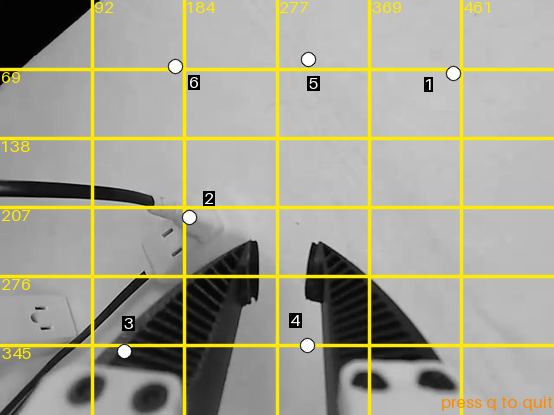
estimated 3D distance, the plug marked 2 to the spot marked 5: 11.0 centimeters
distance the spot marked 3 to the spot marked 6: 20.5 centimeters
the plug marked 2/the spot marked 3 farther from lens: the plug marked 2
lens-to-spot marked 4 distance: 18.1 centimeters
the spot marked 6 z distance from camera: 24.9 centimeters
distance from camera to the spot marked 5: 21.5 centimeters
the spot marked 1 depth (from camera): 18.4 centimeters
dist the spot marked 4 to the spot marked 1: 14.3 centimeters
